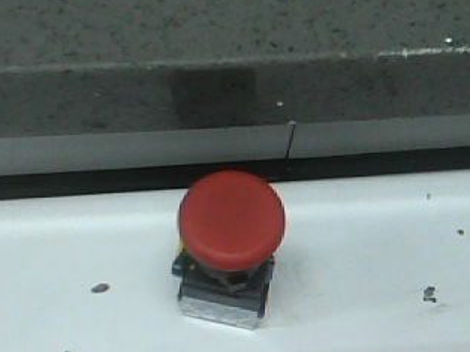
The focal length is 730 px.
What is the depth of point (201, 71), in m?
0.26
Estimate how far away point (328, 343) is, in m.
0.32
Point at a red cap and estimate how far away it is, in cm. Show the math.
Position in the image: (231, 213)
Edge pixels: (178, 220), (285, 220)
Span in pixels = 285 - 178 = 107 px
Real span ≈ 3.8 cm
Distance = focal length * real span / span in pixels = 730 * 3.8 / 107 = 25.9 cm
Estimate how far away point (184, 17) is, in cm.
26.8
